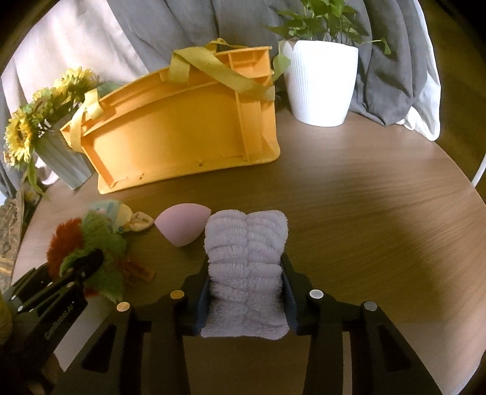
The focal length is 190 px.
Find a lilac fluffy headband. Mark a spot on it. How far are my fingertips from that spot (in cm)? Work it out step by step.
Where the fingertips would meet: at (247, 260), depth: about 12.9 cm
Lilac fluffy headband: at (246, 258), depth: about 9.7 cm
Ahead = object depth - fingertip depth = 9.7 - 12.9 = -3.2 cm
Right of the fingertips: about -0.1 cm
Down from the fingertips: about -1.0 cm
Straight-line distance = sqrt(ahead^2 + right^2 + down^2) = sqrt((-3.2)^2 + (-0.1)^2 + (-1.0)^2) = 3.4 cm
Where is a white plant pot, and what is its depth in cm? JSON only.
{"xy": [318, 82], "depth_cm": 22.2}
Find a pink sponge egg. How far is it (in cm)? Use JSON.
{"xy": [182, 223], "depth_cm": 15.4}
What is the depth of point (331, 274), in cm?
13.6
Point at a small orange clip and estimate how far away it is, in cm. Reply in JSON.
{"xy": [136, 270], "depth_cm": 15.9}
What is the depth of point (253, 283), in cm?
9.0
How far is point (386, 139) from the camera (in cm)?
25.3
